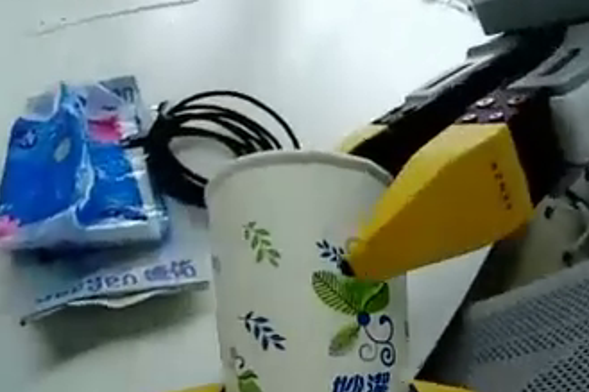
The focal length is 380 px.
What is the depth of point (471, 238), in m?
0.09
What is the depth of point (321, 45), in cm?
49.8
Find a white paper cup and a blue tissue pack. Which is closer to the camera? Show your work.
White paper cup: at (314, 337), depth ≈ 8.9 cm
Blue tissue pack: at (76, 190), depth ≈ 17.1 cm
Depths: 8.9 < 17.1
Closer: white paper cup
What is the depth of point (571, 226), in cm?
201.4
